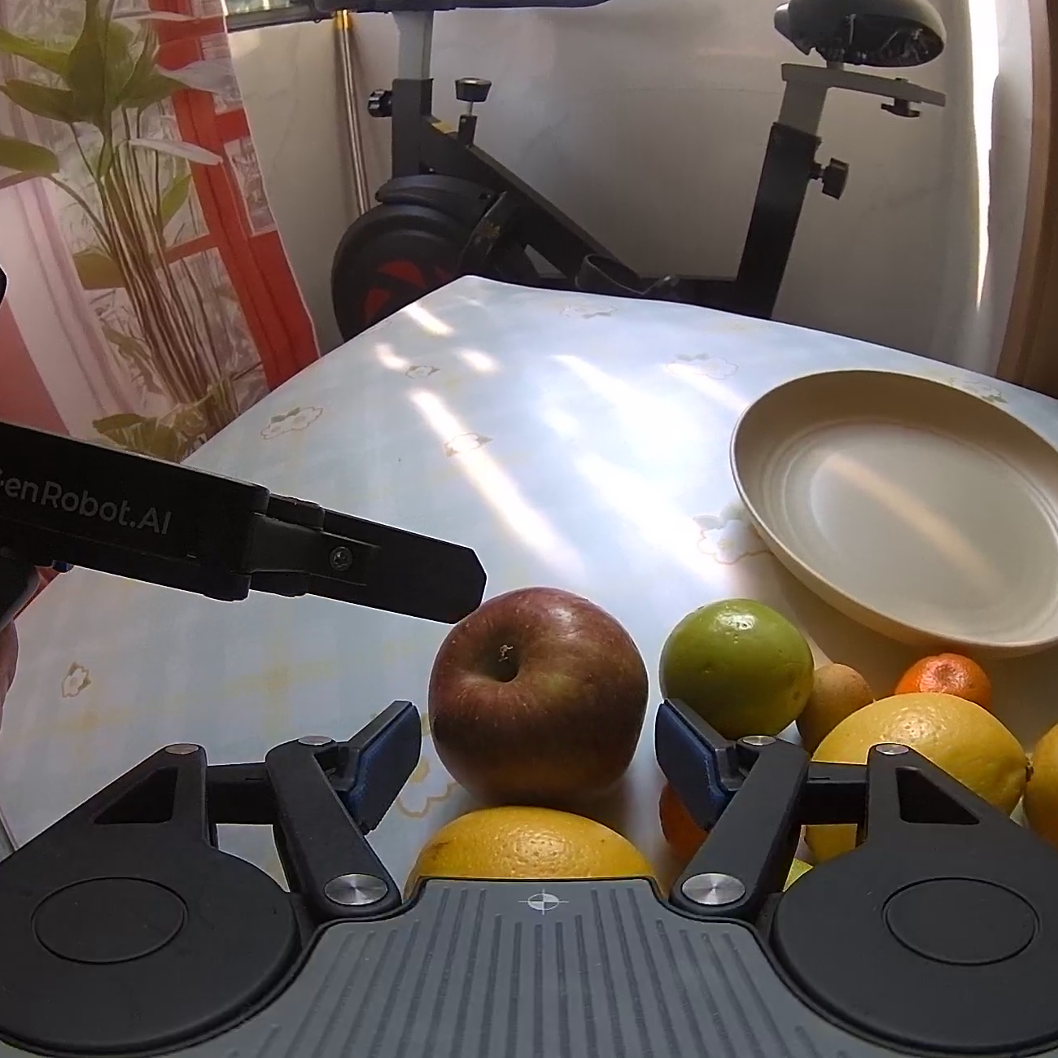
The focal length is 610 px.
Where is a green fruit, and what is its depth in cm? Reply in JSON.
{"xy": [737, 662], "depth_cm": 16.4}
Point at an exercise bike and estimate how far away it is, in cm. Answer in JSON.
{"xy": [452, 215], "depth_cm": 83.5}
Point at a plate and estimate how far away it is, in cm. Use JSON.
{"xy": [900, 494], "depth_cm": 25.5}
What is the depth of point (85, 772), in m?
0.206
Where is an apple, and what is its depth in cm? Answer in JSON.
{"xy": [539, 684], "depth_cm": 13.0}
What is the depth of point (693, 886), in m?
0.058
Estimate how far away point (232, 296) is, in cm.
66.9
